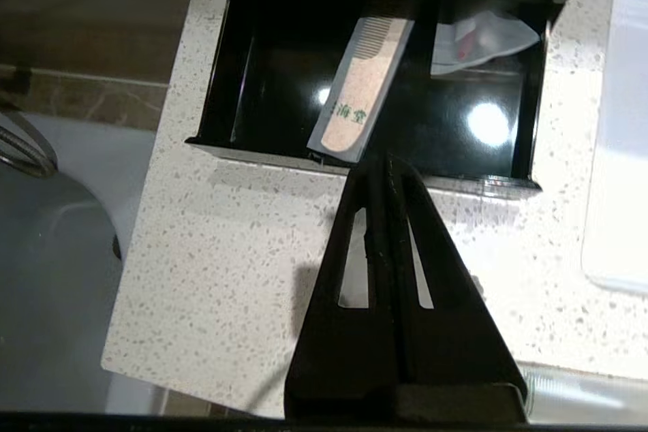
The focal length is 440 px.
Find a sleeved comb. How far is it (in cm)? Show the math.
Location: (361, 89)
Endpoints: (338, 64), (390, 85)
Span in pixels = sqrt((390 - 338)^2 + (85 - 64)^2) = 56 px
True span ≈ 4.0 cm
Distance = focal length * true span / span in pixels = 440 * 4.0 / 56 = 31.4 cm
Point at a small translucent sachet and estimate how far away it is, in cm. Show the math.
Location: (479, 38)
Endpoints: (434, 51), (524, 23)
Span in pixels = sqrt((524 - 434)^2 + (51 - 23)^2) = 94 px
True span ≈ 5.8 cm
Distance = focal length * true span / span in pixels = 440 * 5.8 / 94 = 27.1 cm
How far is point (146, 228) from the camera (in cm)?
33.8
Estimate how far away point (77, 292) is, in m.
0.923
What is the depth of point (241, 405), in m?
0.304
